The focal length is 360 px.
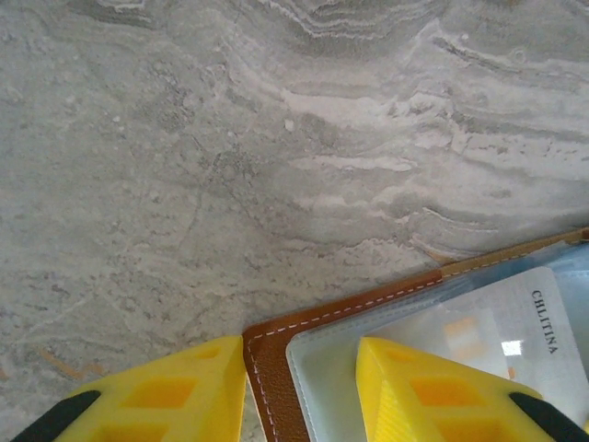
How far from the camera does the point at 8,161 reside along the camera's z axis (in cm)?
8.2

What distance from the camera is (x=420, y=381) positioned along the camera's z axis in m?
0.069

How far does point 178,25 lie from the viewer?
8.5 centimetres

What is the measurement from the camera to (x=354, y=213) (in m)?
0.096

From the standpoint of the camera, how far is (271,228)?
93mm

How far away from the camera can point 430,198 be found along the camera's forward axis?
0.099 m

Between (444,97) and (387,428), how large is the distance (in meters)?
0.081

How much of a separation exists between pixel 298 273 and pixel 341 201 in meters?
0.022

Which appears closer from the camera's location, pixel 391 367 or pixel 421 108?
pixel 391 367

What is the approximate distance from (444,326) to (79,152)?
0.100 meters

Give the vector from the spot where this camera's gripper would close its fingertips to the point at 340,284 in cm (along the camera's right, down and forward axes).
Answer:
(1.0, -1.8, 0.5)

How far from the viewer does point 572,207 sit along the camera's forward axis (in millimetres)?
107

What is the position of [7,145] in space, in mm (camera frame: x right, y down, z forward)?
(-67, -18, 82)

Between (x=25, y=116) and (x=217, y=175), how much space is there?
4.5 cm

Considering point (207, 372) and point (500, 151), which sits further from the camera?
point (500, 151)

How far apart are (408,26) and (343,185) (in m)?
0.045

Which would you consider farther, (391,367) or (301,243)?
(301,243)

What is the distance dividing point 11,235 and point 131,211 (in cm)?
2.8

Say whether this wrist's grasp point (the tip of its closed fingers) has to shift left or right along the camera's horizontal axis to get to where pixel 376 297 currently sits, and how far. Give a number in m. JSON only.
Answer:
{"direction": "right", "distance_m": 0.020}

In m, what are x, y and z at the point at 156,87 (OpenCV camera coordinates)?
(-0.034, -0.032, 0.085)

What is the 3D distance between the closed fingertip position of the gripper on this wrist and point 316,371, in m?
0.007

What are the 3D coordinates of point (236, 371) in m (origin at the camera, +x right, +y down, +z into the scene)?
(-0.014, 0.033, 0.079)

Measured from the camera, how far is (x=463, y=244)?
102mm

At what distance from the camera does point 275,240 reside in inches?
3.70

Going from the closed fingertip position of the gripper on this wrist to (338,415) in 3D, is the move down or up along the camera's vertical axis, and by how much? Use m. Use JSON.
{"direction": "down", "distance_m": 0.017}
